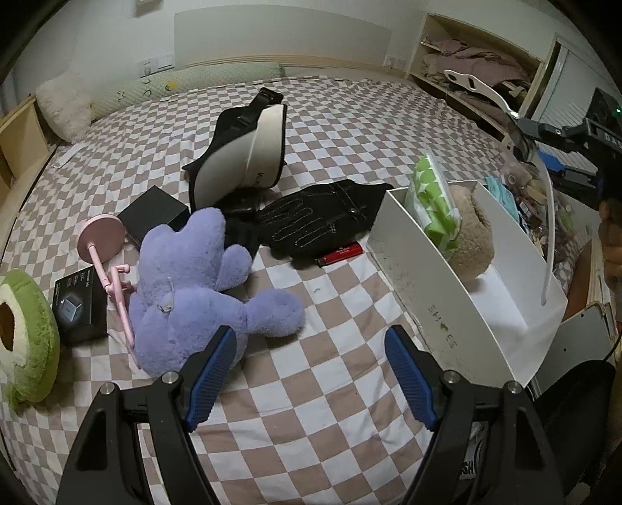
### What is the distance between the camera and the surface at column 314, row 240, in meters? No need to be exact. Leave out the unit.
0.33

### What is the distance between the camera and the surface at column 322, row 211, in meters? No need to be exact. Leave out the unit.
0.36

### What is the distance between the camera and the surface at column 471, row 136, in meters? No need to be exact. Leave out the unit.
0.78

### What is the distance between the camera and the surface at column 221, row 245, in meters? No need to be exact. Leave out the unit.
0.27

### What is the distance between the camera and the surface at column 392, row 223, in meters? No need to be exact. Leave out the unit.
0.30

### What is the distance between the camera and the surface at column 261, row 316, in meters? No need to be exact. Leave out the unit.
0.25

